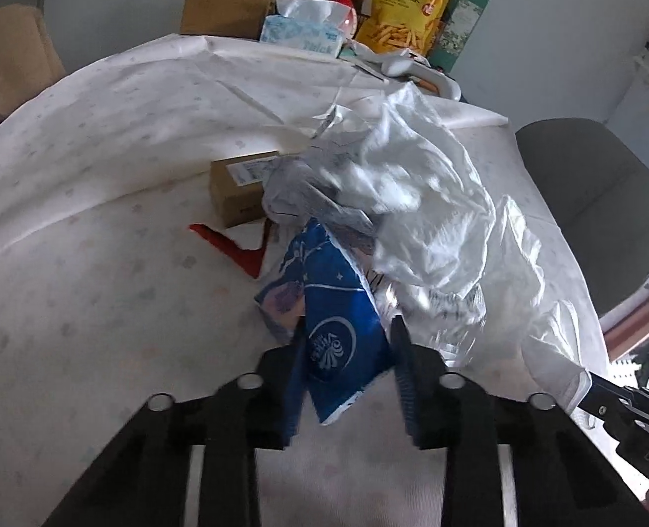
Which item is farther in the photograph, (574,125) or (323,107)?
(574,125)

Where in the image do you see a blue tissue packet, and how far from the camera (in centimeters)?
[332,307], 11.1 centimeters

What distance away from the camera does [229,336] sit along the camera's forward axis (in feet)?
0.439

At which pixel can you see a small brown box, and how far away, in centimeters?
(240,188), 15.6 centimeters

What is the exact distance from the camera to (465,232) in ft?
0.420

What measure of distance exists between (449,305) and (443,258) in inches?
1.30

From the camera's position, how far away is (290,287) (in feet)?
0.417

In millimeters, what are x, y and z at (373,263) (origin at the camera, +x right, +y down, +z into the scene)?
(20, 0, 125)

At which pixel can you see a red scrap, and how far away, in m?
[230, 248], 0.162 m

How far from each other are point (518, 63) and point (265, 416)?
114.3 centimetres

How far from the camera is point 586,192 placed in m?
0.456

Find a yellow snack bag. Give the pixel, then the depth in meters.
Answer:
[408,4], 0.512 meters

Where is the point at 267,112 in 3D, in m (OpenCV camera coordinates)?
(-0.056, -0.142, 0.262)

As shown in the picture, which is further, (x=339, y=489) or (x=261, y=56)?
(x=261, y=56)

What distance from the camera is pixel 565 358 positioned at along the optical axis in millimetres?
122

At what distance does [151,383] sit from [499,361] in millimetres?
189

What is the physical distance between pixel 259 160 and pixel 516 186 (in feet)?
1.068

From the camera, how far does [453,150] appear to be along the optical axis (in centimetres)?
12.6

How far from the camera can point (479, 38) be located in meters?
0.676

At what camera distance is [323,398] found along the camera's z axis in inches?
4.22

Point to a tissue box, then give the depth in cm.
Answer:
(300, 29), 39.3 cm

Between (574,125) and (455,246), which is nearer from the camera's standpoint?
(455,246)
